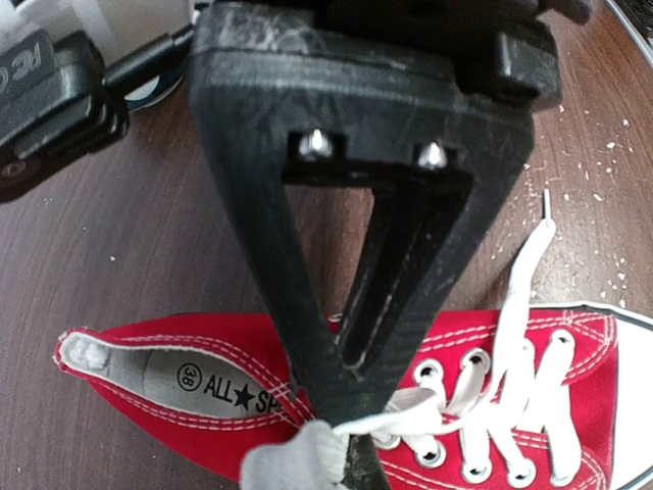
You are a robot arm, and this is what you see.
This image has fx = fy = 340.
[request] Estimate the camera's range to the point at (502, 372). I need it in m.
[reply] 0.094 meters
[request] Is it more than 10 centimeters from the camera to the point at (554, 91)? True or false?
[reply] false
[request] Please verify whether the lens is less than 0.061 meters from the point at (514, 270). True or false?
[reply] false
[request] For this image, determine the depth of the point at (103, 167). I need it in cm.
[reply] 24.4 centimeters
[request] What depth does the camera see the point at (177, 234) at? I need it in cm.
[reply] 19.7 centimeters
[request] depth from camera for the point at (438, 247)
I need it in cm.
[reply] 6.4 centimeters
